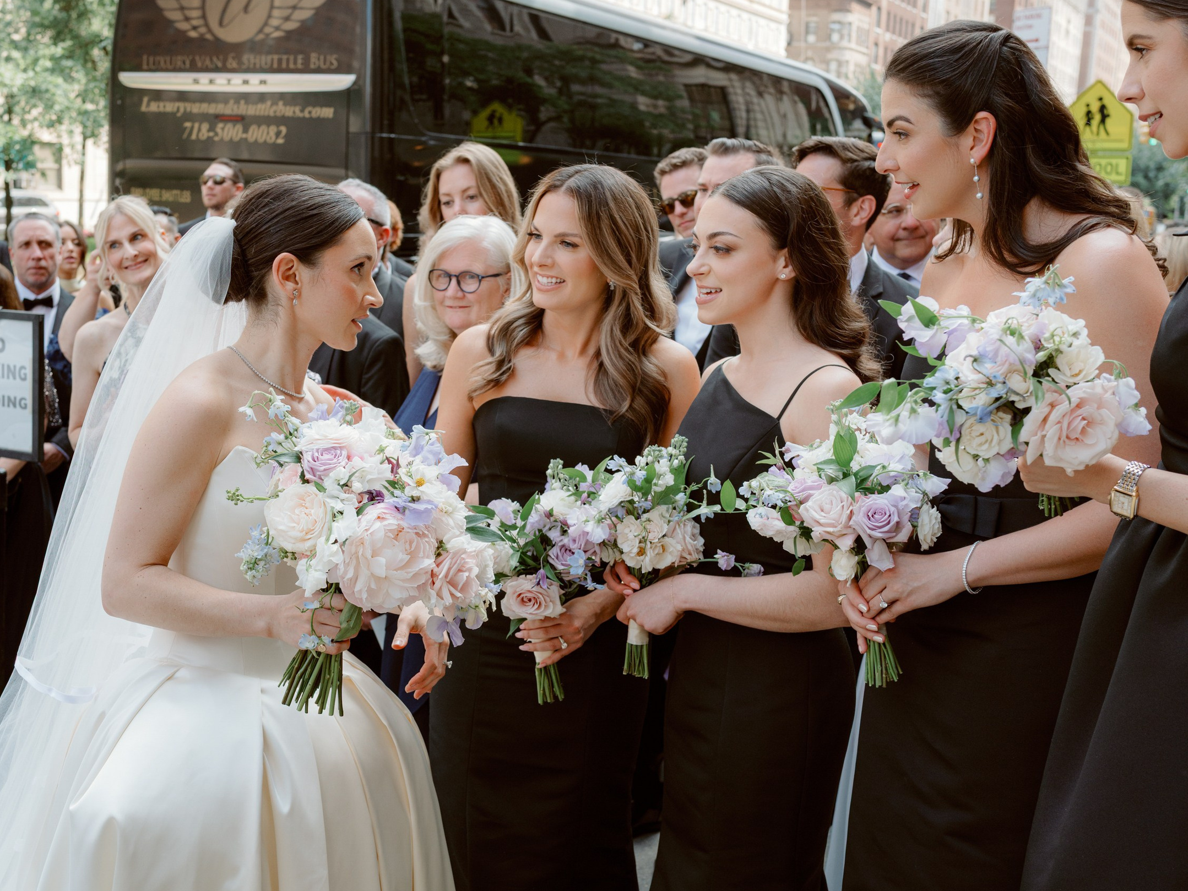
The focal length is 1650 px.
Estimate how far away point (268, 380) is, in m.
2.070
